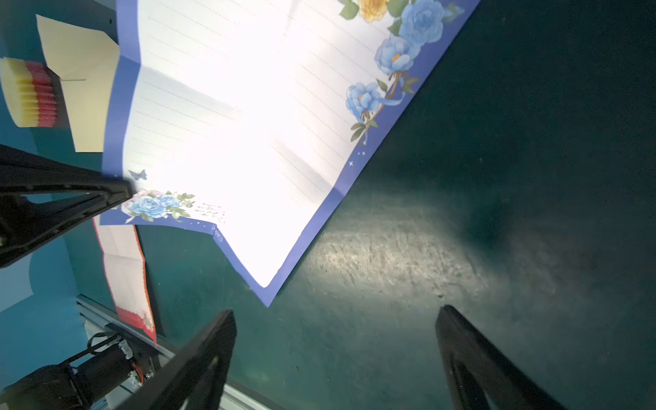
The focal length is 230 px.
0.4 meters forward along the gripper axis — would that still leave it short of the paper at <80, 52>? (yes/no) no
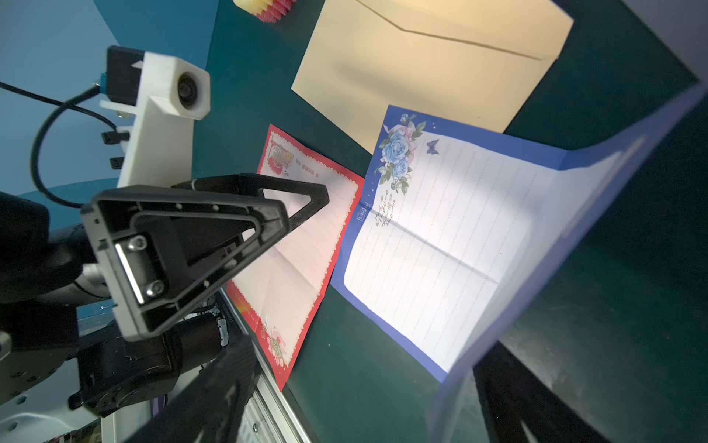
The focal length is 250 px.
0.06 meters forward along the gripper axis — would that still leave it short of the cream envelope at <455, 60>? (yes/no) yes
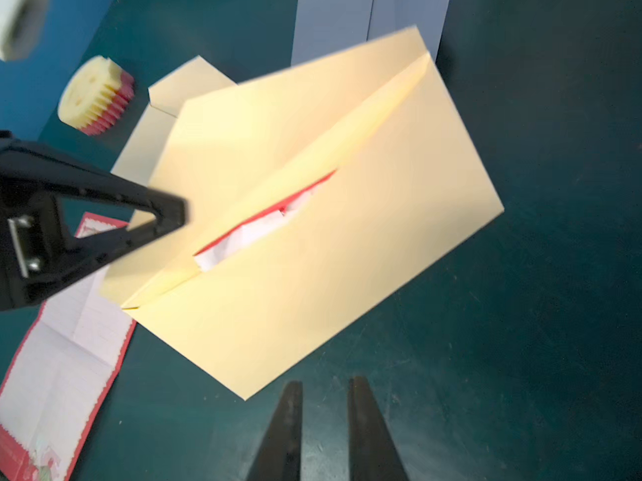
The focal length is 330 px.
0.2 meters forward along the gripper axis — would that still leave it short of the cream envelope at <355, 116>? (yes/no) no
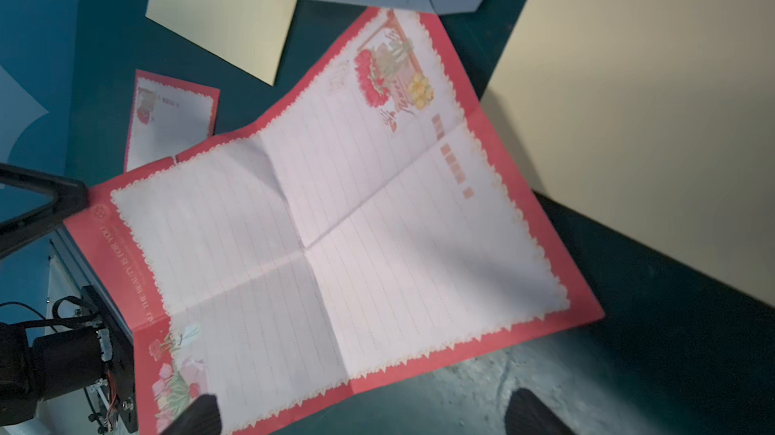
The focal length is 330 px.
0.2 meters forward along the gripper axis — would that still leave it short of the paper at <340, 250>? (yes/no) no
